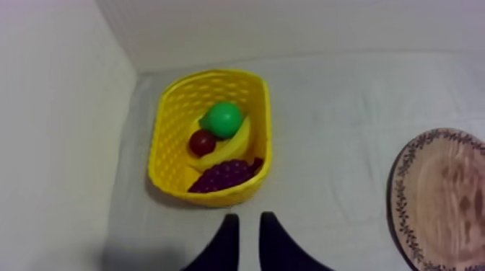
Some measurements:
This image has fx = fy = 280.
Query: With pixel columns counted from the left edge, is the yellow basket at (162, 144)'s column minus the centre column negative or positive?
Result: negative
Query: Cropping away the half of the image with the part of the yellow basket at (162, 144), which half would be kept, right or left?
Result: right
